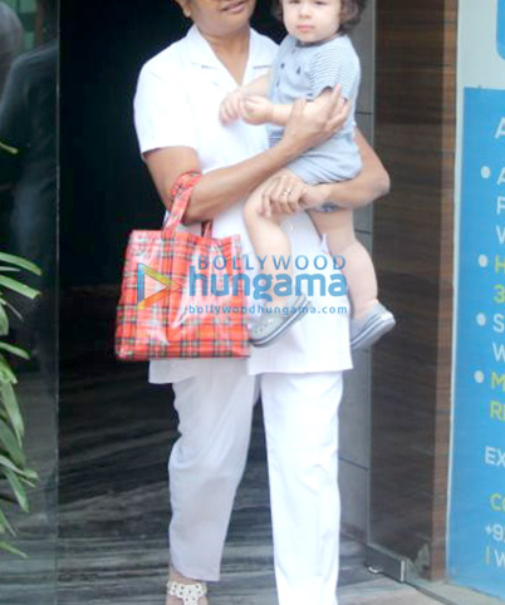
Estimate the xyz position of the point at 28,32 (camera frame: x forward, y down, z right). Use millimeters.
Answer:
(4245, -739, -612)

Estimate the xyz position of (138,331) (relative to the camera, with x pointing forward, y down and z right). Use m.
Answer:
(3.94, 0.07, -0.29)

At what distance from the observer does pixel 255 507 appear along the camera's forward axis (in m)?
5.73

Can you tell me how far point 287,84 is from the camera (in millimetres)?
3913

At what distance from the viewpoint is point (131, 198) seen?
868 centimetres

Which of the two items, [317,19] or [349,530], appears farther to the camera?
[349,530]

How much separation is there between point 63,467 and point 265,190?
253 centimetres

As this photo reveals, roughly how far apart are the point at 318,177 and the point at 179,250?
0.40 meters

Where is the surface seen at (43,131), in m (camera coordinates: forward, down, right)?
(4.35, -0.48, -0.58)

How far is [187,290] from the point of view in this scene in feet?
12.9

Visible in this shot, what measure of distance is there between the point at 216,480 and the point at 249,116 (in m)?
1.06

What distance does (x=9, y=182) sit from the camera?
4.31 m

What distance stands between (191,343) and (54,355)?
0.65m

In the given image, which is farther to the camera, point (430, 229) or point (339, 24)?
point (430, 229)

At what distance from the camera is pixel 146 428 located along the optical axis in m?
6.65

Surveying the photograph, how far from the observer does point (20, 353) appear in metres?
3.75

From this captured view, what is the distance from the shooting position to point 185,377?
14.0ft

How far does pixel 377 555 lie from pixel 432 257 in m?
1.00

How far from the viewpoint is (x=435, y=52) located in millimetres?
4672

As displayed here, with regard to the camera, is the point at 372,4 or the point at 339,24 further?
the point at 372,4

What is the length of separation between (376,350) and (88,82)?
391 cm
